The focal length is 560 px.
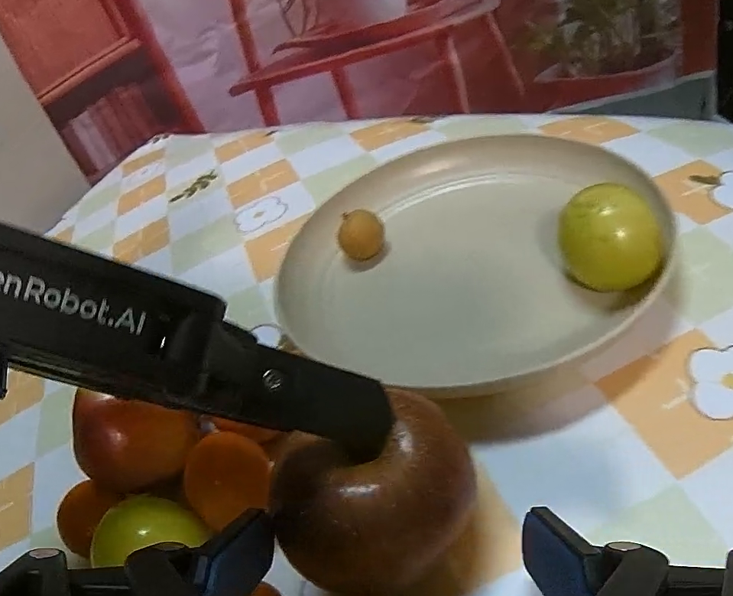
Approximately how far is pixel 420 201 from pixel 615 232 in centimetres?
13.8

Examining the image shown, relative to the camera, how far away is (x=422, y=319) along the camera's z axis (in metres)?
0.27

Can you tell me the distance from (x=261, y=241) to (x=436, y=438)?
26.1cm

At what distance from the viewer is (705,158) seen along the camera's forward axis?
0.31 m

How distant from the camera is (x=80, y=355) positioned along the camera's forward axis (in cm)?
9.0

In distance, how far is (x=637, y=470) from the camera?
0.585 ft

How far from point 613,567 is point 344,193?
276 mm

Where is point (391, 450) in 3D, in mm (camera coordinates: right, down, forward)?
(6, 38, 140)

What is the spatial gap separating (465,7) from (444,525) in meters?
0.92

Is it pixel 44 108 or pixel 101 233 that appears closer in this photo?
pixel 101 233

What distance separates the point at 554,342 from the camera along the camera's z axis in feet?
0.76

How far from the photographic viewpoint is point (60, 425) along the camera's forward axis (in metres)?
0.30

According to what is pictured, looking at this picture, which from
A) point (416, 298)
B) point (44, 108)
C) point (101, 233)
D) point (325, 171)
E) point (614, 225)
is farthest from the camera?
point (44, 108)

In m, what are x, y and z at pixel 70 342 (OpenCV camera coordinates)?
(-0.051, 0.006, 0.089)

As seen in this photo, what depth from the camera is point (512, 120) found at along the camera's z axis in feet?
1.35

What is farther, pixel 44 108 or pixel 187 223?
pixel 44 108

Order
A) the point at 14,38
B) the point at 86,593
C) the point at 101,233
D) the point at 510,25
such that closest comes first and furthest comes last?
the point at 86,593 → the point at 101,233 → the point at 14,38 → the point at 510,25

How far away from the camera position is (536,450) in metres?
0.20

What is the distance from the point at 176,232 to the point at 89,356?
364 millimetres

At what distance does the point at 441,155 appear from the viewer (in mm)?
340

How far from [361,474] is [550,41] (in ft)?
3.28

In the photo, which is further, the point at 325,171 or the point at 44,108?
the point at 44,108

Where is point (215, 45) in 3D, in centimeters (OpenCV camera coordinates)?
(-23.2, -39.5, 80.2)
